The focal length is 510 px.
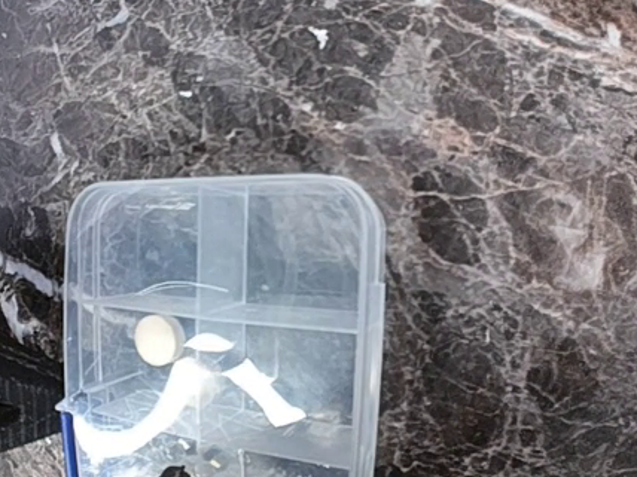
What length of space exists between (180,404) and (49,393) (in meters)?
0.04

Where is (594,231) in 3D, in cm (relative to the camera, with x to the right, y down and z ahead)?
(5.3, -0.1, 8.9)

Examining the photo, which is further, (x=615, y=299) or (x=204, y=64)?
(x=204, y=64)

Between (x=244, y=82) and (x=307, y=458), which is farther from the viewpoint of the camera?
(x=244, y=82)

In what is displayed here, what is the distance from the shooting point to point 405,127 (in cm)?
10.1

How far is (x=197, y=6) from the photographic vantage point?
0.12 m

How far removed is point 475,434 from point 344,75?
80 millimetres

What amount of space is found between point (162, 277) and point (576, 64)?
96 mm

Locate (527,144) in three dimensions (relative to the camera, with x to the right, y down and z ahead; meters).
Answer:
(0.041, -0.018, 0.093)

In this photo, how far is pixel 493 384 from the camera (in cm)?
9.5

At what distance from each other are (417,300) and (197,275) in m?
0.04

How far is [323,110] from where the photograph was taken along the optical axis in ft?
0.35

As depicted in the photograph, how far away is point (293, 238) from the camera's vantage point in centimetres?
9.5

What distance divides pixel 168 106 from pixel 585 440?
0.12 m

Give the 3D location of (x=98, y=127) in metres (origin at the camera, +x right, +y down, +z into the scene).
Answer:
(-0.059, -0.030, 0.126)

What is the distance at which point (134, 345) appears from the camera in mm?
104

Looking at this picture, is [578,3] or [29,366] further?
[29,366]

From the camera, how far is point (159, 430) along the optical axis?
4.04 inches

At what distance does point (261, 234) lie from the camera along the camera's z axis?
0.10 metres

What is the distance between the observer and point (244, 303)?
9.8 cm

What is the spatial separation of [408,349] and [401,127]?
4.5cm
